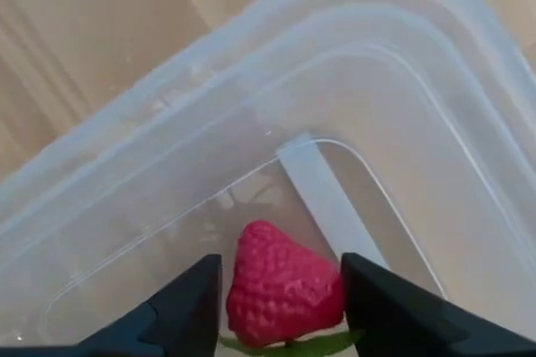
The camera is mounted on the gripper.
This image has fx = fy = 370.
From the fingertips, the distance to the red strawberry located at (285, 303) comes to 1.7 cm.
